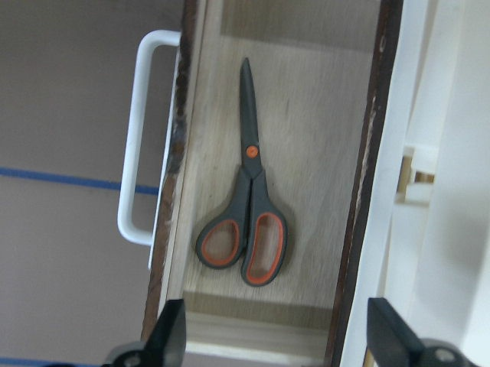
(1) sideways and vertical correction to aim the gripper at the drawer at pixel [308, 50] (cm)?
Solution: Right 3.8 cm, up 15.3 cm.
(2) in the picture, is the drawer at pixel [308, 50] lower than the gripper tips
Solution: No.
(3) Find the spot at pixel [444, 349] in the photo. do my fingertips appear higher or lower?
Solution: Higher.
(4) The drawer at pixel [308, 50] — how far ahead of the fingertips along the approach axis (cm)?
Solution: 14.5 cm.
